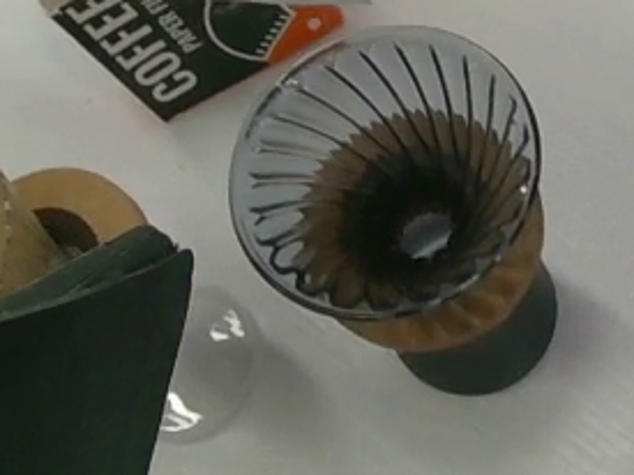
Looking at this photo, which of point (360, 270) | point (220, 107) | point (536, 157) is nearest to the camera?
point (536, 157)

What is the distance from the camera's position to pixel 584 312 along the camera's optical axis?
46.6cm

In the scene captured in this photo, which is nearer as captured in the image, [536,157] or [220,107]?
[536,157]

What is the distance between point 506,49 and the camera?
53.1 cm

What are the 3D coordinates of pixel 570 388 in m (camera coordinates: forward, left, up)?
(0.455, -0.128, -0.076)

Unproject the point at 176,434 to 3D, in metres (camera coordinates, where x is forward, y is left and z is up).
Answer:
(0.515, 0.073, -0.104)

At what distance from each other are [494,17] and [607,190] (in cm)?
13.5

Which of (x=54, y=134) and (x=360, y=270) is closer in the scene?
(x=360, y=270)

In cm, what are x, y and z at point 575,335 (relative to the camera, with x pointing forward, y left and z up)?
(46.3, -13.4, -5.1)

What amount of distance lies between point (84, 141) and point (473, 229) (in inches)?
13.26

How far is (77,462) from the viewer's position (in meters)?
0.111

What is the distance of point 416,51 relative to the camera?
12.86 inches

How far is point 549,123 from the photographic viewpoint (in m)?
0.506

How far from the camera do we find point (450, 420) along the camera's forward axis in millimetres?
470

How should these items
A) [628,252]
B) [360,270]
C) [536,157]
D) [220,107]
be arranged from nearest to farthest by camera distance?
[536,157] → [360,270] → [628,252] → [220,107]

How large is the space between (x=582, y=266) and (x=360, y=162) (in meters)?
0.173

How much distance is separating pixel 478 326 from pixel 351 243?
5.9cm

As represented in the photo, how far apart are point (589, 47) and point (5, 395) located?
0.480 meters

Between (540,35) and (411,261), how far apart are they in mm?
230

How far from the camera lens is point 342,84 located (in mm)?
339

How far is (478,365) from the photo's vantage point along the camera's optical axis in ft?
1.451

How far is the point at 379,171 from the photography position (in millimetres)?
367
